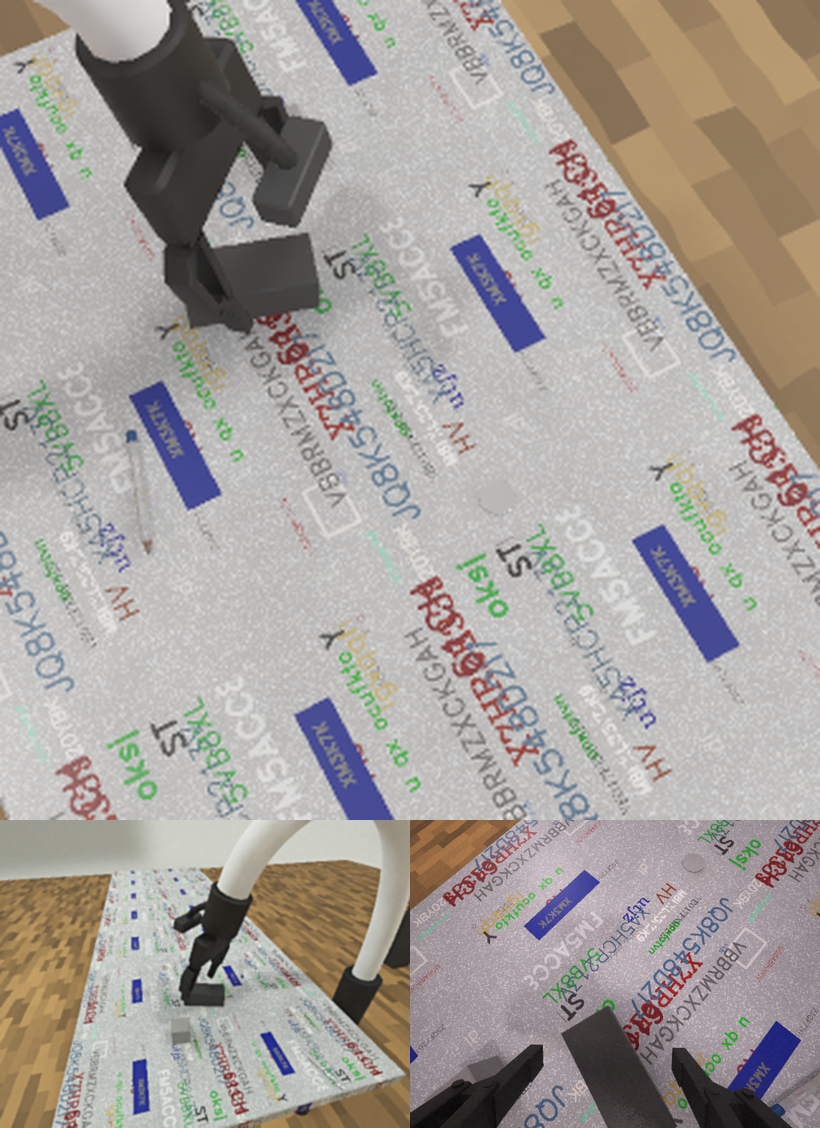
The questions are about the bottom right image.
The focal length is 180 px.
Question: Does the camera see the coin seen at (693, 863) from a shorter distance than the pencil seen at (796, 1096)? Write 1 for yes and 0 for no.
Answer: 0

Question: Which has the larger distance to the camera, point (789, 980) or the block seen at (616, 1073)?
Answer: Point (789, 980).

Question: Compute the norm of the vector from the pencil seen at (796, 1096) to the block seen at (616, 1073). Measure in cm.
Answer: 15.5 centimeters.

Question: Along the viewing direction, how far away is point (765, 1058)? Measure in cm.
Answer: 16.1 centimeters.

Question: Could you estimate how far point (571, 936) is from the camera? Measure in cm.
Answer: 19.3 centimeters.

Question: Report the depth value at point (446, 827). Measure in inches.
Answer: 44.9 inches.

